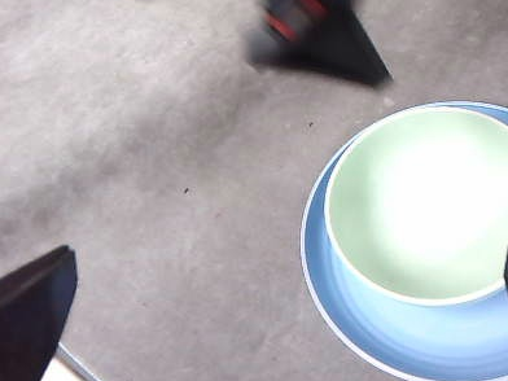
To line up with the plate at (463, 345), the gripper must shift right.
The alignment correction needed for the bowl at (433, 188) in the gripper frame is 0.10m right and 0.12m down.
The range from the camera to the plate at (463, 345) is 0.36m.
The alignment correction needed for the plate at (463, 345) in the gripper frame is 0.11m right and 0.19m down.
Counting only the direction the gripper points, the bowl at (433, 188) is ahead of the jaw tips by 0.27m.
